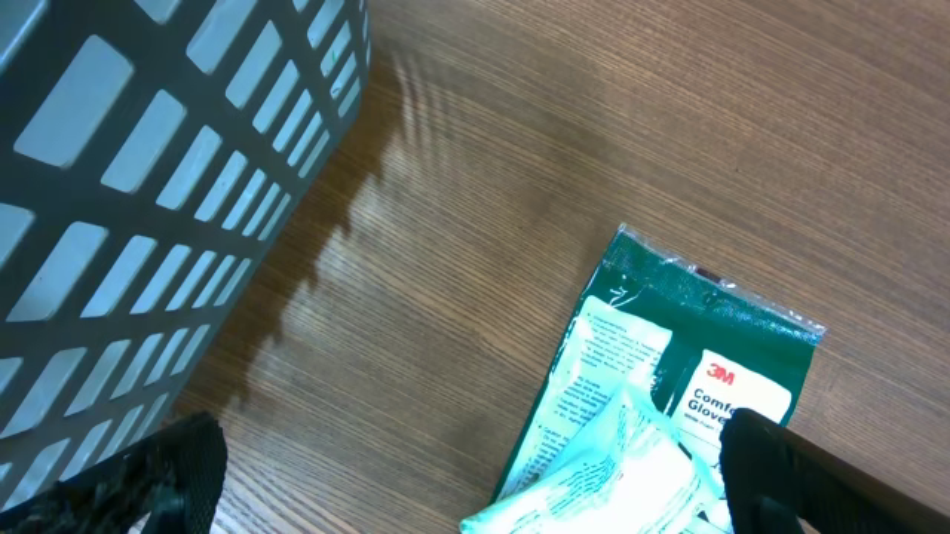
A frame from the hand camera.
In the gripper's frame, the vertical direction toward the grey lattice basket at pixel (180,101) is up.
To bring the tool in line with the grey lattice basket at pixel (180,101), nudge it left.
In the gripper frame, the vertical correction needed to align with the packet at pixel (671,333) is 8.0 centimetres down.
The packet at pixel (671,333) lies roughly 20.8 centimetres from the fingertips.
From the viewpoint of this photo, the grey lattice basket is 12.2 centimetres away.
